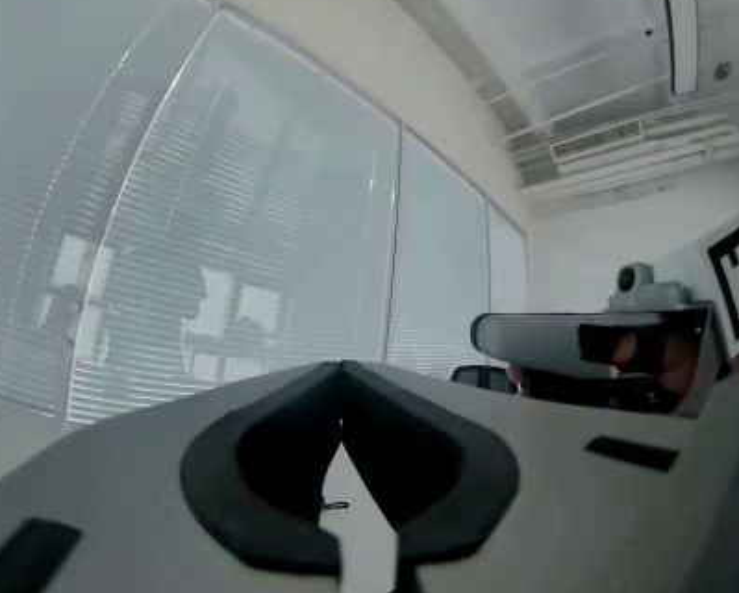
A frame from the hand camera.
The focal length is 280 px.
Operator: which one is more distant pixel x=195, y=221 or pixel x=438, y=32
Robot: pixel x=438, y=32
Operator: is pixel x=486, y=273 behind pixel x=184, y=175 depth-wise
True or false?
Robot: true
Operator: Which one is more distant from the lens: pixel x=589, y=204 or pixel x=100, y=202?
Robot: pixel x=589, y=204
